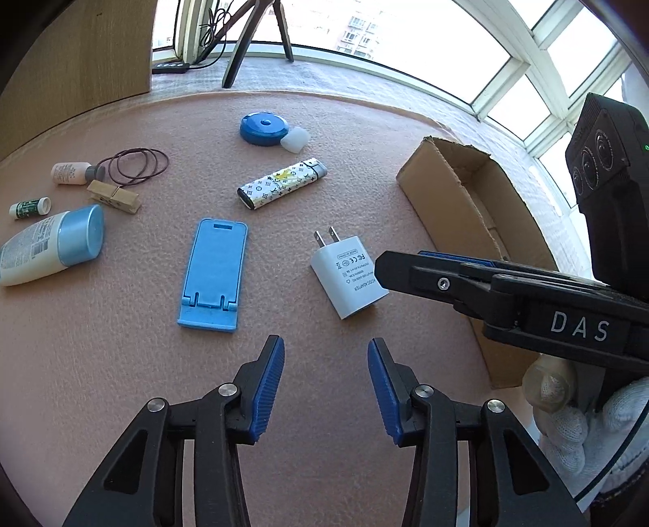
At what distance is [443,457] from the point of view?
0.146ft

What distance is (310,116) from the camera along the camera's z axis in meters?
0.258

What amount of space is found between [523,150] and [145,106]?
59.49 inches

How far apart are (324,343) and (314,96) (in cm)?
32.4

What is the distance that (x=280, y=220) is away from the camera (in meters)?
0.183

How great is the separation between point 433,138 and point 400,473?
11.62 inches

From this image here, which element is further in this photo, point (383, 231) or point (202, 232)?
point (383, 231)

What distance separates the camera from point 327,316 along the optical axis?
0.543 feet

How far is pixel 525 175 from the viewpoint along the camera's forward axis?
597 millimetres

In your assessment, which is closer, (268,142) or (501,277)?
(501,277)

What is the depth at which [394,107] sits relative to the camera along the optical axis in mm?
346

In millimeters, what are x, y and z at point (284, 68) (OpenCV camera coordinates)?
(-71, -361, 317)

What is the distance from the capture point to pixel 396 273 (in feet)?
0.372

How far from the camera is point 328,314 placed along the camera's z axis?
166 mm

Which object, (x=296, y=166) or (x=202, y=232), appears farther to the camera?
(x=296, y=166)

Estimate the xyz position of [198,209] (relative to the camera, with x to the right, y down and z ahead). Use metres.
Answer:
(-0.095, -0.050, 0.164)

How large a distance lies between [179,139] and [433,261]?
0.241m
